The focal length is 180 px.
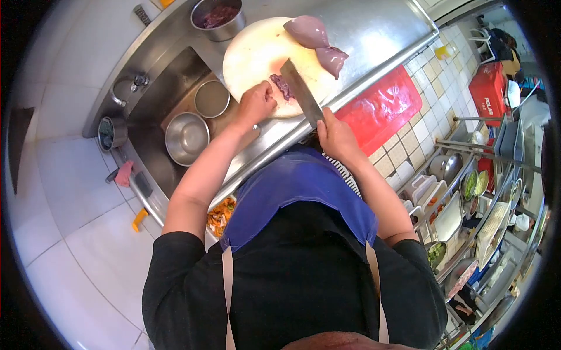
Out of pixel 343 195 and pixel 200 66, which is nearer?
pixel 343 195

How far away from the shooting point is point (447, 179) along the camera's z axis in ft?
3.484

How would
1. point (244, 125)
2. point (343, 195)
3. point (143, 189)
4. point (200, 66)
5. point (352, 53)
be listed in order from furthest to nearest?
1. point (200, 66)
2. point (143, 189)
3. point (352, 53)
4. point (244, 125)
5. point (343, 195)

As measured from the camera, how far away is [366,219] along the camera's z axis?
25.9 centimetres

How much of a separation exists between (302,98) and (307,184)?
0.268m

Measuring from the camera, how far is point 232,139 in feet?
1.371

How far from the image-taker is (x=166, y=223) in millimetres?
273

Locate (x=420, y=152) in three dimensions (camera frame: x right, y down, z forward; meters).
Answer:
(1.416, -0.130, 1.428)

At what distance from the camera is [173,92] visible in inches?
32.91

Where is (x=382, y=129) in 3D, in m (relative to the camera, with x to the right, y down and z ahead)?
(0.545, -0.193, 0.850)

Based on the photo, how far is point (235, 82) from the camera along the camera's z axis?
50.8 cm

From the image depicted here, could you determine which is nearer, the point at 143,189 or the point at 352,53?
the point at 352,53

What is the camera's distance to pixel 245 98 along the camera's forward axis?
1.440 ft

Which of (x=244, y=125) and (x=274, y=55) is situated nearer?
(x=244, y=125)

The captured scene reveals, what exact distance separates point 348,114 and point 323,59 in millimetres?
428

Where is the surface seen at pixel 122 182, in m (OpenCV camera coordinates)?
(-0.716, 0.074, 0.573)

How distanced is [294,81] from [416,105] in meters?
0.930

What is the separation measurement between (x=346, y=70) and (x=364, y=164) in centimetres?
42.3

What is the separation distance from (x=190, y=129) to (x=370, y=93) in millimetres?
1019

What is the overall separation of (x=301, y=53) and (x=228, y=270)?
0.599 m

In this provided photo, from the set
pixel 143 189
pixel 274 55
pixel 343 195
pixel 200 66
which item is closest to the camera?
pixel 343 195

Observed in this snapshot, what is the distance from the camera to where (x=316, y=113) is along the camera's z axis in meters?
0.440

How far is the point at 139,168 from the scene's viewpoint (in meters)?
0.658
